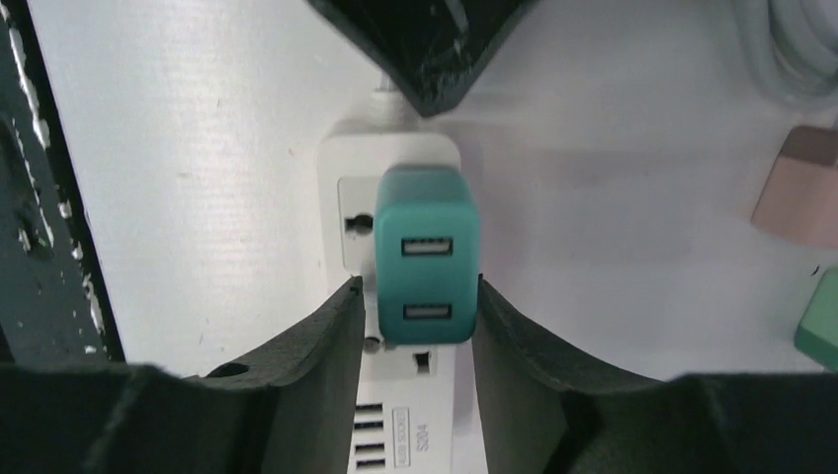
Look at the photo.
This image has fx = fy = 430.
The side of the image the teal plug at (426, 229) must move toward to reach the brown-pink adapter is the right.
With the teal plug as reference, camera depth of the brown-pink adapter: farther.
